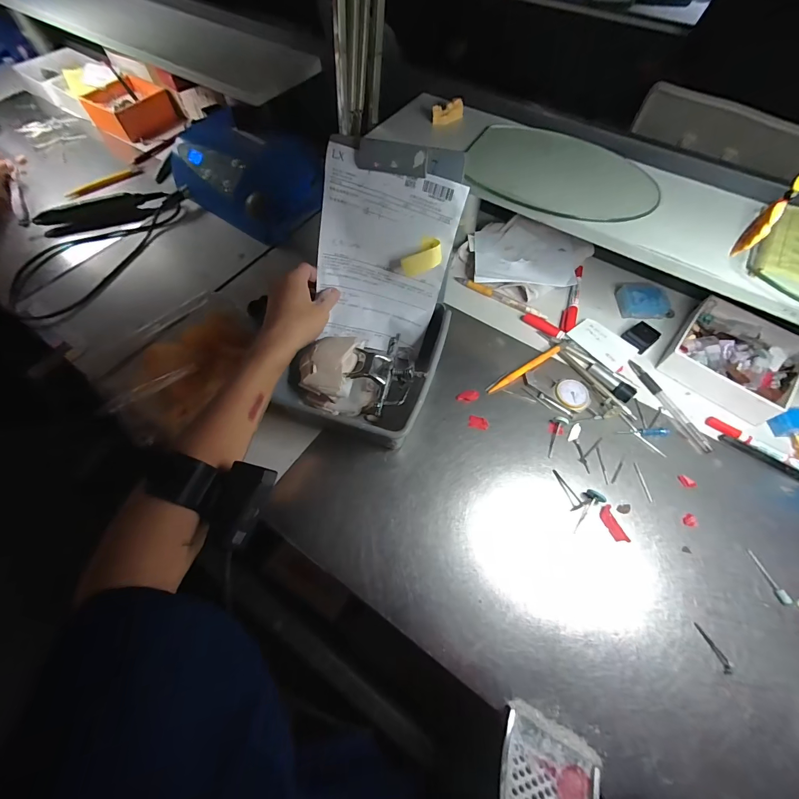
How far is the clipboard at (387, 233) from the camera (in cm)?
39.7
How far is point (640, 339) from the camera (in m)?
0.471
